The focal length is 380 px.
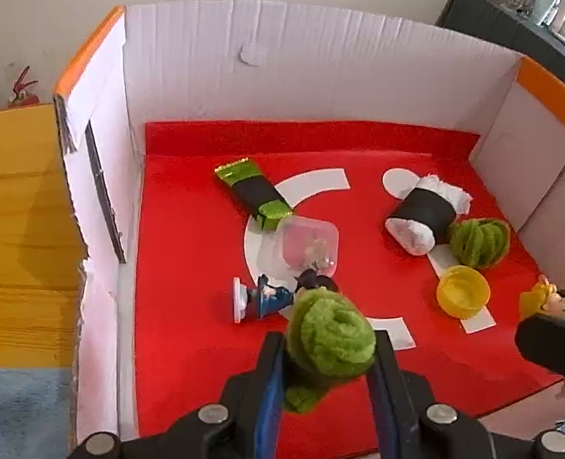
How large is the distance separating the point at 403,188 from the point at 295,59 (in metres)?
0.117

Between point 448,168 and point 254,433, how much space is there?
0.269 meters

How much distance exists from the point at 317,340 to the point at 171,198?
15.7 cm

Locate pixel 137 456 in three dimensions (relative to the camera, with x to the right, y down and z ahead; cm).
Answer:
(-3.3, 4.8, 6.9)

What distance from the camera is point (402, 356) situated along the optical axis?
0.173 meters

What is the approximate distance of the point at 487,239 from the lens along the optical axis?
0.204 m

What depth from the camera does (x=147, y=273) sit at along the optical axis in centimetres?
19.1

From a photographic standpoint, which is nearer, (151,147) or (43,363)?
(43,363)

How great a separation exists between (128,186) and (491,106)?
0.266 meters

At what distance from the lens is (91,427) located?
0.106 metres

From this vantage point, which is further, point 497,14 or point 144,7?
point 497,14

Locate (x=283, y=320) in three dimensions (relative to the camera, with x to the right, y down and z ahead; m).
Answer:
(0.000, 0.044, 0.182)

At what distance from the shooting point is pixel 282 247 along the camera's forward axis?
20.4 centimetres

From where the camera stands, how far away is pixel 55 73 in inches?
40.48

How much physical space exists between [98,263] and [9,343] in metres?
0.077

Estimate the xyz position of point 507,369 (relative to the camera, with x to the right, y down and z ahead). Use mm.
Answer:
(119, 75, 168)

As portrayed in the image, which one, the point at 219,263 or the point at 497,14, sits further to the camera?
the point at 497,14

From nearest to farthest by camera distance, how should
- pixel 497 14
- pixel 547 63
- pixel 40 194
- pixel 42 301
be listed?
pixel 42 301
pixel 40 194
pixel 547 63
pixel 497 14

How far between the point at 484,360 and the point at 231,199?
6.77 inches

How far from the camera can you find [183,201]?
227mm

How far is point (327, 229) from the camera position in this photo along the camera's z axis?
0.206m

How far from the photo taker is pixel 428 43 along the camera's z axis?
0.222 m

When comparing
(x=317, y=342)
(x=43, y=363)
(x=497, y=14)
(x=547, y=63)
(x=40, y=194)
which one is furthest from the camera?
(x=497, y=14)
